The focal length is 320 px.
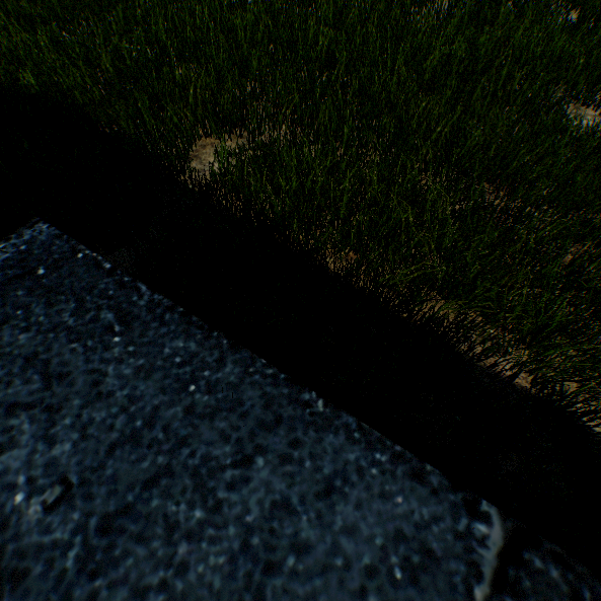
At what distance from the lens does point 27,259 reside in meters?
2.77

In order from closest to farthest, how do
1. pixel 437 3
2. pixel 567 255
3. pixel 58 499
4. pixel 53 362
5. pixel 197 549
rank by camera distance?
1. pixel 197 549
2. pixel 58 499
3. pixel 53 362
4. pixel 567 255
5. pixel 437 3

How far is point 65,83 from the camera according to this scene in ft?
16.6

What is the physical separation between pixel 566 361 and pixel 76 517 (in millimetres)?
3954

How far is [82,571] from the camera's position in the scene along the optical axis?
162 centimetres

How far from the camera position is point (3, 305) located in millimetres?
2512

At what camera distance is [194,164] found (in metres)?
4.67

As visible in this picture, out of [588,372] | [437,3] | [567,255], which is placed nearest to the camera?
[588,372]

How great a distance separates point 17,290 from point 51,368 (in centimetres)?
85

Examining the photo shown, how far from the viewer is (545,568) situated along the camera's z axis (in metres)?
1.64

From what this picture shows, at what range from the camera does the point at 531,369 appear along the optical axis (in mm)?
2833

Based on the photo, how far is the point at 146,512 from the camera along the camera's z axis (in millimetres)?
1761

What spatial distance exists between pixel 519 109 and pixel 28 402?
6.97m

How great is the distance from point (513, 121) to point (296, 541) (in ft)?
18.9

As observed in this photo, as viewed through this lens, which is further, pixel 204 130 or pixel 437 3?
pixel 437 3

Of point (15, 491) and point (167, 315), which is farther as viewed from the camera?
point (167, 315)

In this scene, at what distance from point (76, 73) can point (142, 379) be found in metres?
5.90

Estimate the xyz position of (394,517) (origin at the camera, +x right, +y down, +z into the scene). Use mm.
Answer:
(517, 1194, 1756)

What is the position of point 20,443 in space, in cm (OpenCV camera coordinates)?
(-171, 87, 196)

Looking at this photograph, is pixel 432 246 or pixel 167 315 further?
pixel 432 246

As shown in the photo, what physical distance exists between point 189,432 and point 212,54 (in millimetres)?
6649

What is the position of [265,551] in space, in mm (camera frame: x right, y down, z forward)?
(-187, 1318, 1667)

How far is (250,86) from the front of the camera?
5361 millimetres
